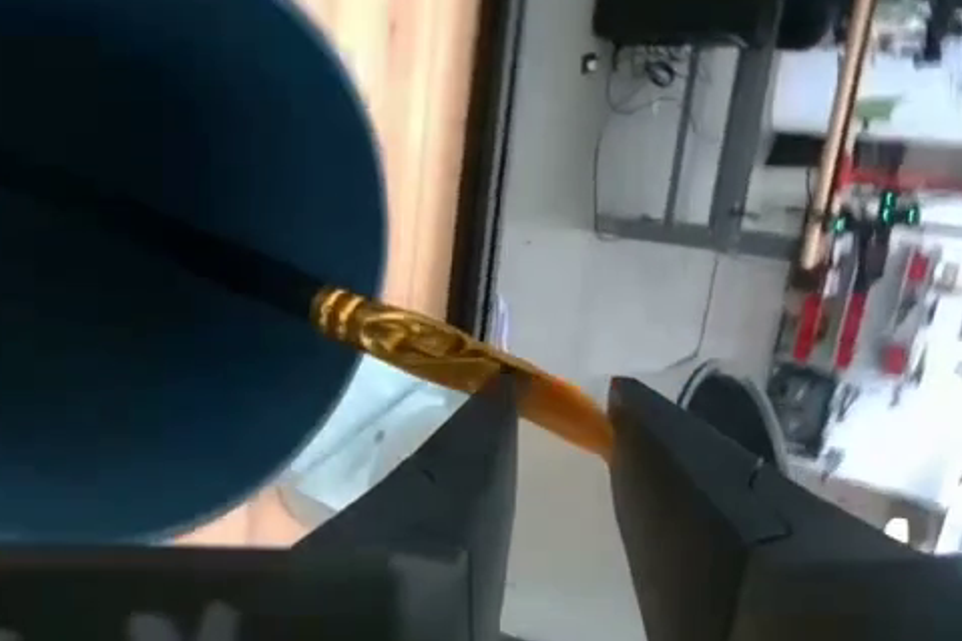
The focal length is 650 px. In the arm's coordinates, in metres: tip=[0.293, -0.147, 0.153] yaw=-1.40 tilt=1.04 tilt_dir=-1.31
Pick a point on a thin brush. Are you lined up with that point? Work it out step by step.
Thin brush: at (400, 338)
Where the gripper would land if lowered vertically: (343, 390)
Error right in the image ≈ -0.010 m (as if seen from straight overhead; perspective puts the point's pixel right of the landing spot)
Error up in the image ≈ 0.017 m
Image right, in the arm's axes = (cos(yaw), sin(yaw)) = (cos(-1.40), sin(-1.40)) = (0.170, -0.985)
Image up, in the arm's axes = (-sin(yaw), cos(yaw)) = (0.985, 0.170)
Move = error right × image right + error up × image up = -0.010 × (0.170, -0.985) + 0.017 × (0.985, 0.170) = (0.015, 0.013) m
Goal = tip + move = (0.293, -0.147) + (0.015, 0.013) = (0.308, -0.134) m
Distance to move = √(0.015² + 0.013²) = 0.01985 m
Lined up (within 0.02 m)? 0.01985 < 0.02, so yes
